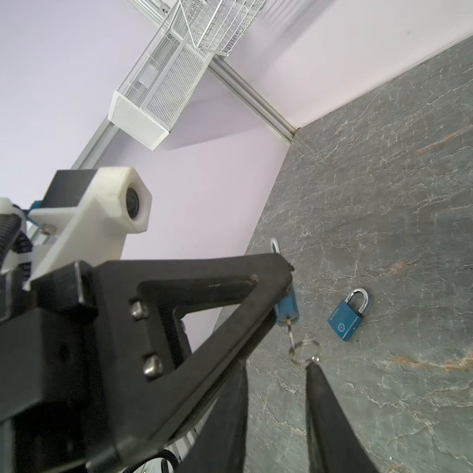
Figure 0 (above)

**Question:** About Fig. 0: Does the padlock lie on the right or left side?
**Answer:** right

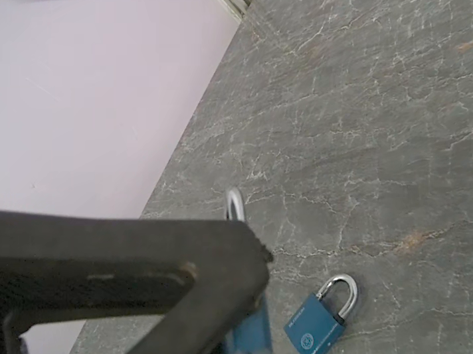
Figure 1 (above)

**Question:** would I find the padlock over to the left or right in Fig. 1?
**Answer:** right

